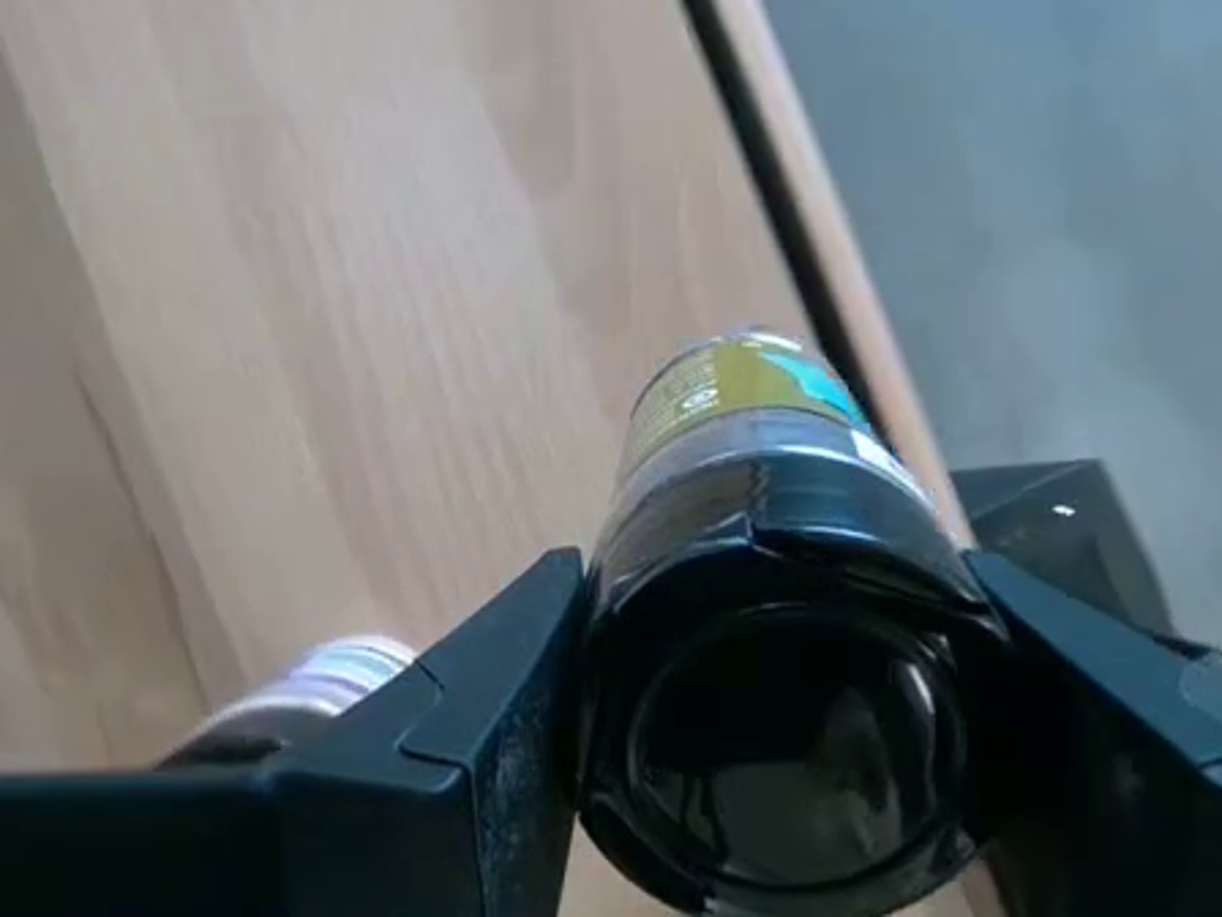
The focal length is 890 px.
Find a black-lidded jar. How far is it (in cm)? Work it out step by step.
Position in the image: (792, 675)
Edges: (597, 615), (1005, 643)
Span in the image = √((1005 - 597)² + (643 - 615)²) = 409 px
Real span ≈ 3.8 cm
Distance from the camera = focal length · real span / span in the image = 890 · 3.8 / 409 = 8.3 cm
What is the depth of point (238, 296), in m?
0.258
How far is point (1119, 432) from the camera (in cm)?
122.9
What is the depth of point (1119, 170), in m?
1.269
